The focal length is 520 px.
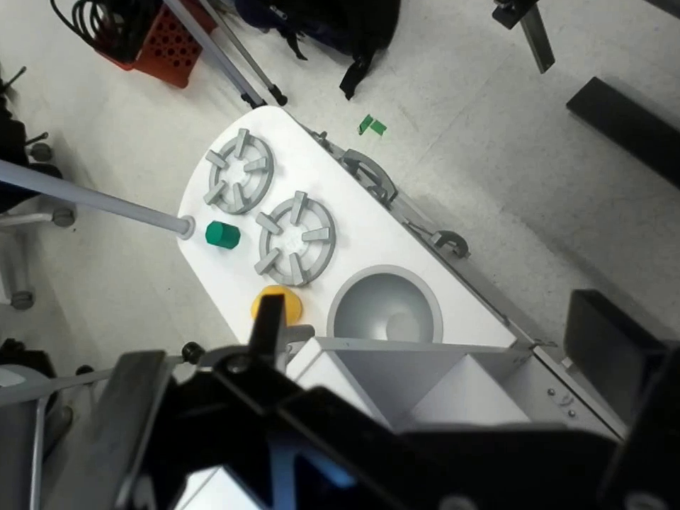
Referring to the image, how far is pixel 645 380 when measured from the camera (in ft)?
0.404

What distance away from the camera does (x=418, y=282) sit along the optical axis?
2.125 ft

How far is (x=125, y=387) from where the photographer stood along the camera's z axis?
0.340 feet

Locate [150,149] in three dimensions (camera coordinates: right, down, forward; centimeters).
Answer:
(-63.1, -35.3, 172.6)

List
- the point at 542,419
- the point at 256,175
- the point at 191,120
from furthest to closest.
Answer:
the point at 191,120 > the point at 256,175 > the point at 542,419

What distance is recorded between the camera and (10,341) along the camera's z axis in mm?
1999

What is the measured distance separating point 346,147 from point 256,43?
490 mm

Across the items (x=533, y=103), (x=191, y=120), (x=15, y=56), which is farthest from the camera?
(x=15, y=56)

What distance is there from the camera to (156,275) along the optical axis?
5.301 ft

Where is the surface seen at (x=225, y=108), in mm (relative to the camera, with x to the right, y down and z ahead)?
(-343, -441, 1555)

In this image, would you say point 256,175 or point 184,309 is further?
point 184,309

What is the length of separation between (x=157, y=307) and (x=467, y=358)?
1331 mm

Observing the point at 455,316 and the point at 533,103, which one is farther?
the point at 533,103

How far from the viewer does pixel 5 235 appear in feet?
7.154

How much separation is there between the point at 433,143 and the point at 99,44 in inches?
40.32

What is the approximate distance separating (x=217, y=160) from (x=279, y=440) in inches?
31.63

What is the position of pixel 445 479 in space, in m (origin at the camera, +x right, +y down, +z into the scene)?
(0.015, 0.032, 0.073)

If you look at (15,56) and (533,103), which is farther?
(15,56)

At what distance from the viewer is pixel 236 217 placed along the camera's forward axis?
821 millimetres

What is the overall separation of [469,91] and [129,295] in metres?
1.202

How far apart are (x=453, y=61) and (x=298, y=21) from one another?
0.361 metres

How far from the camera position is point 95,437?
91 mm

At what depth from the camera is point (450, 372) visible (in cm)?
43.8
